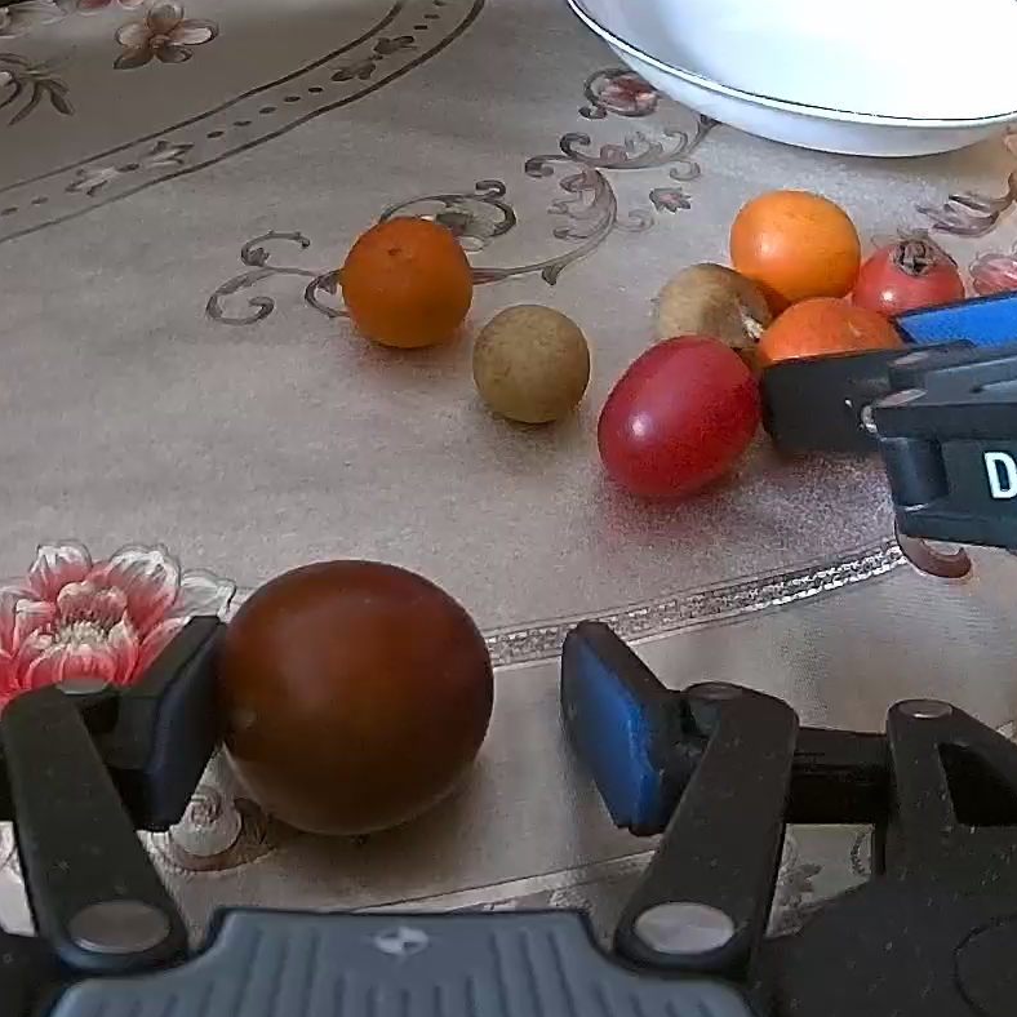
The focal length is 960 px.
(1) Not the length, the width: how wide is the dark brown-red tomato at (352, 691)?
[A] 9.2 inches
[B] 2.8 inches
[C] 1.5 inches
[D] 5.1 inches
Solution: [C]
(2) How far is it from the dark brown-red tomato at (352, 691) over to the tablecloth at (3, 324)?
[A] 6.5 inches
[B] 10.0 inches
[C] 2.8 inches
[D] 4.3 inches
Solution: [A]
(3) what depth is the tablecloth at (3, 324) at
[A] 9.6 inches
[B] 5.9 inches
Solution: [A]
